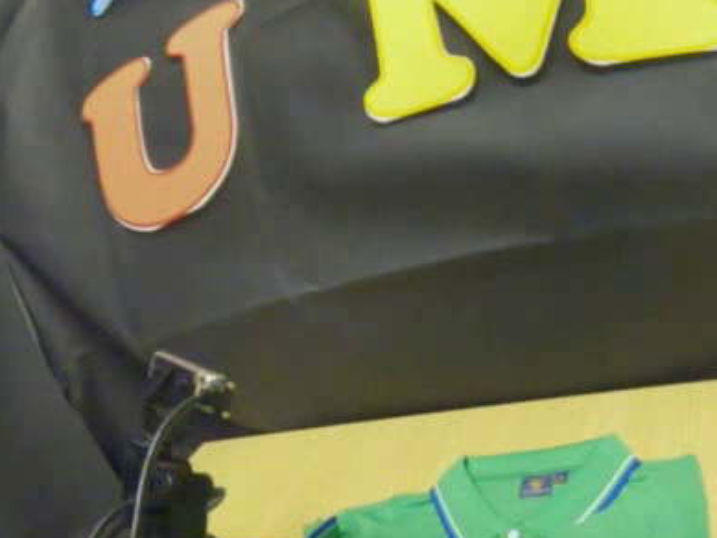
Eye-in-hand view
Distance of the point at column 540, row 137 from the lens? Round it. 50 centimetres.
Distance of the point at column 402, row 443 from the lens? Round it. 62 centimetres.
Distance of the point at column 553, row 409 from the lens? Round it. 56 centimetres.
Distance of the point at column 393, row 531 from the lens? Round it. 45 centimetres.
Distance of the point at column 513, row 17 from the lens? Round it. 49 centimetres.
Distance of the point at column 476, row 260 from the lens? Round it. 57 centimetres.
